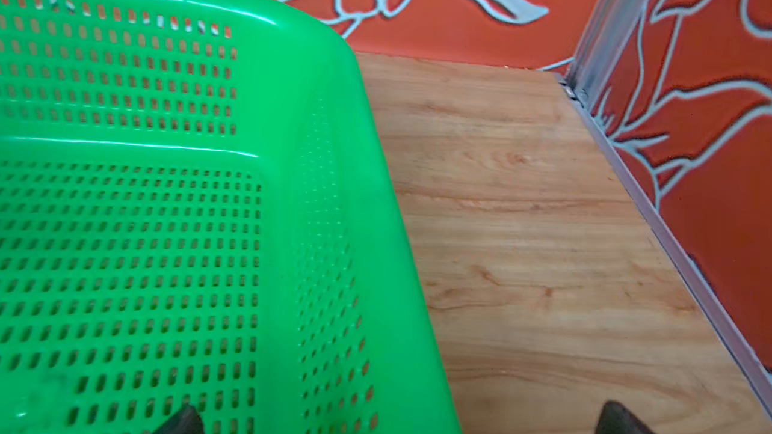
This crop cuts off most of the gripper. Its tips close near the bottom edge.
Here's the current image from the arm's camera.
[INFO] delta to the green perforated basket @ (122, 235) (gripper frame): left by 15.8 cm, down by 3.3 cm and forward by 13.0 cm
